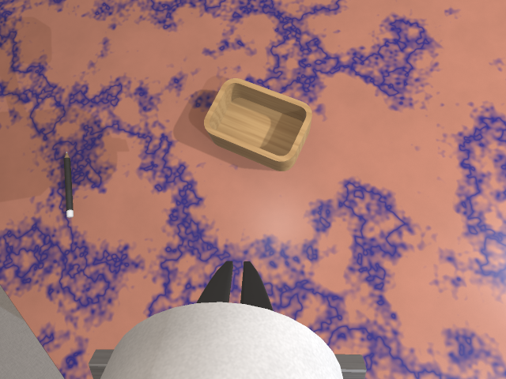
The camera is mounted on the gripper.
[request] Sideways move to line up with the pen at (68, 186), please. I need it in centimetres.
[reply] 23 centimeters to the left
[request] Is the point at (88, 111) left or right of the gripper, and by how much? I need it in centimetres.
[reply] 22 centimeters to the left
[request] Which direction and how far sideways to align the fingertips with the point at (464, 322)? I need it in centimetres.
[reply] 22 centimeters to the right
[request] For the next grasp on the point at (125, 221), shift left or shift right?
[reply] left
[request] How far apart are the fingertips and the tray at (258, 124)? I need it in centimetres.
[reply] 27 centimeters
